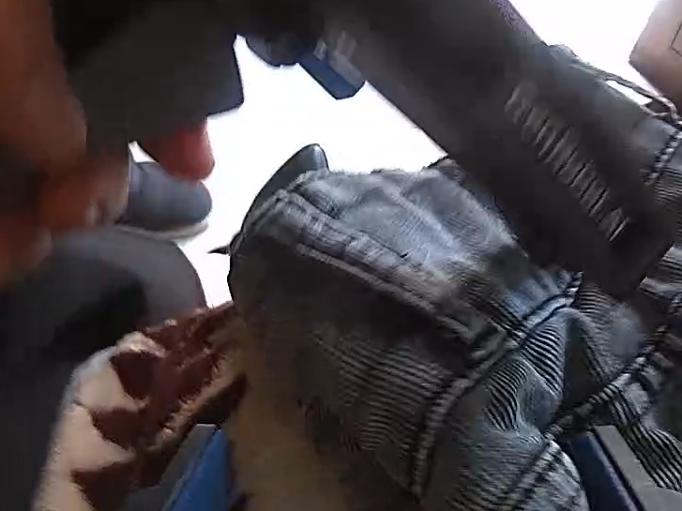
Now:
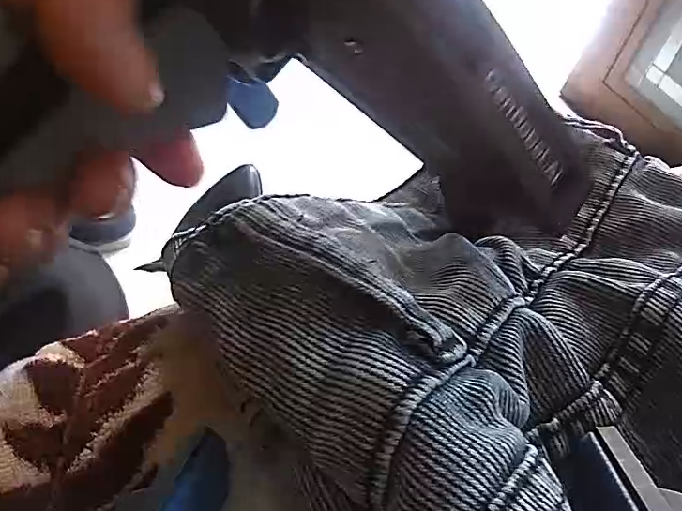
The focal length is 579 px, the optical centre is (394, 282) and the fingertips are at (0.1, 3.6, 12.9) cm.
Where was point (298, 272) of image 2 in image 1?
[333, 276]
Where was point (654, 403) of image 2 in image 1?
out of view
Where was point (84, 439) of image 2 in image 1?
[165, 420]
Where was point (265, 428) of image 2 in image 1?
[323, 412]
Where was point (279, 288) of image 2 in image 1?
[318, 289]
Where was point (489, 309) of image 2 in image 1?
[531, 296]
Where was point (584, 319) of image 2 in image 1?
[622, 313]
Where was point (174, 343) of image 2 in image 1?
[244, 331]
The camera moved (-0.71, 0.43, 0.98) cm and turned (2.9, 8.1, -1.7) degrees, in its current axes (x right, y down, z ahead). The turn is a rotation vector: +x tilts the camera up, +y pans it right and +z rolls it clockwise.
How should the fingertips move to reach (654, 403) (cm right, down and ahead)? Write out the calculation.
Match in image 1: out of view, so can't triangulate
Estimated depth ≈ 11.4 cm
Right of the camera ≈ 5.6 cm
Down from the camera ≈ 2.6 cm
From the fingertips = (right, down, depth) − fingertips = (5.6, 2.6, 11.4) − (0.1, 3.6, 12.9) = (5.5, -1.0, -1.5) cm
Would closing now pinch that exact spot? no
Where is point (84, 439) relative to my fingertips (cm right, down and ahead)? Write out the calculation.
Match in image 1: (165, 420)
Lens distortion: too large to triangulate
Estimated depth ≈ 11.5 cm
Right of the camera ≈ -7.1 cm
Down from the camera ≈ 3.6 cm
From the fingertips = (right, down, depth) − fingertips = (-7.1, 3.6, 11.5) − (0.1, 3.6, 12.9) = (-7.2, 0.0, -1.4) cm
Would closing now pinch that exact spot? no
